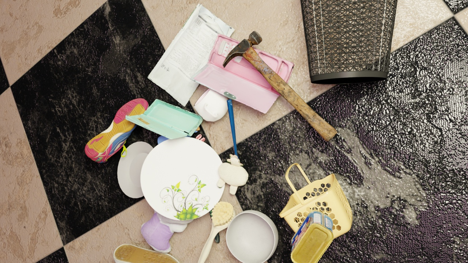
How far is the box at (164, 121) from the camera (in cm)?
95.7
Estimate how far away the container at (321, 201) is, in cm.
75.9
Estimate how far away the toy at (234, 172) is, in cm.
90.8
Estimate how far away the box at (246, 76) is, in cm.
89.6
